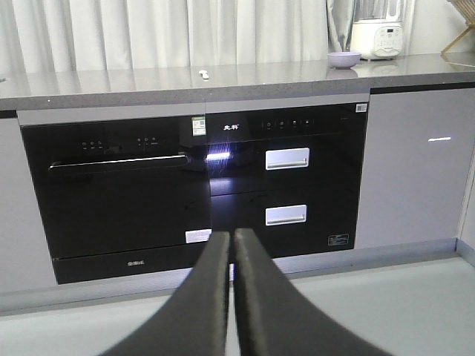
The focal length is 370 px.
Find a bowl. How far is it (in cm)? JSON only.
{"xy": [340, 59], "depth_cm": 146.1}
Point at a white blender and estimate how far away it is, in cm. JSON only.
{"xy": [376, 30], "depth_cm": 166.1}
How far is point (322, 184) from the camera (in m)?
1.427
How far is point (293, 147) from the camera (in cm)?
135.1
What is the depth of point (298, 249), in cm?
152.6
